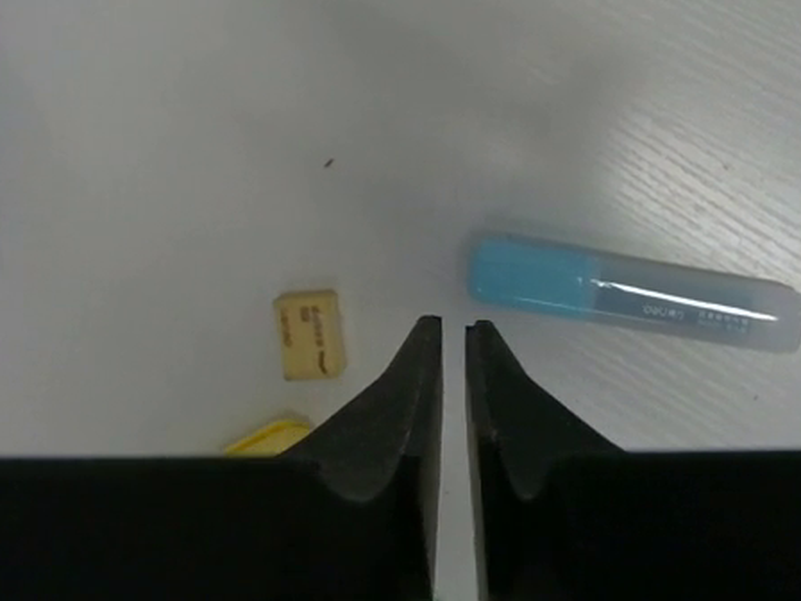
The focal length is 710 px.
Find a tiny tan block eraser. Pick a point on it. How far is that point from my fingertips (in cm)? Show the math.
Where the fingertips would meet: at (451, 333), depth ≈ 14.9 cm
Tiny tan block eraser: at (306, 315), depth ≈ 26.6 cm
Ahead = object depth - fingertip depth = 26.6 - 14.9 = 11.7 cm
Right of the fingertips ≈ -5.7 cm
Down from the fingertips ≈ 1.1 cm
Total distance = sqrt(ahead^2 + right^2 + down^2) = sqrt(11.7^2 + (-5.7)^2 + 1.1^2) = 13.1 cm
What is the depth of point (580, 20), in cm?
24.6
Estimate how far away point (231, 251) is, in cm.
27.8
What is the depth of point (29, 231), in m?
0.29
